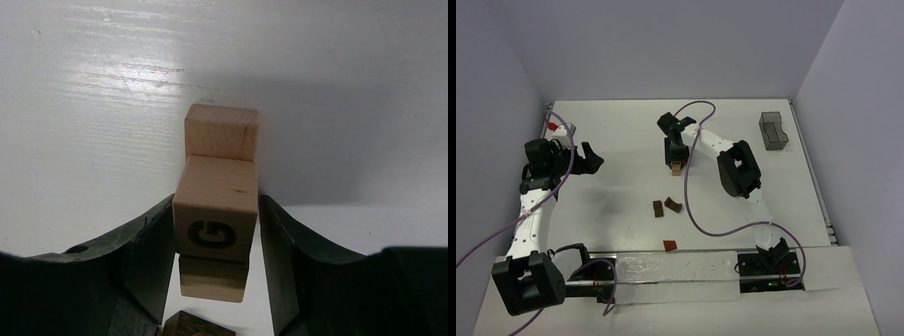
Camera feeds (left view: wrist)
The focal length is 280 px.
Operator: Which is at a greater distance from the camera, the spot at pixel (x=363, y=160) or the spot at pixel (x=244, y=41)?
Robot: spot at pixel (x=363, y=160)
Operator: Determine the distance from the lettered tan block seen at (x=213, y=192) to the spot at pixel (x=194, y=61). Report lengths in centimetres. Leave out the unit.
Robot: 5.2
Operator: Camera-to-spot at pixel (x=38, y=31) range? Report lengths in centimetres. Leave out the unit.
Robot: 10.5
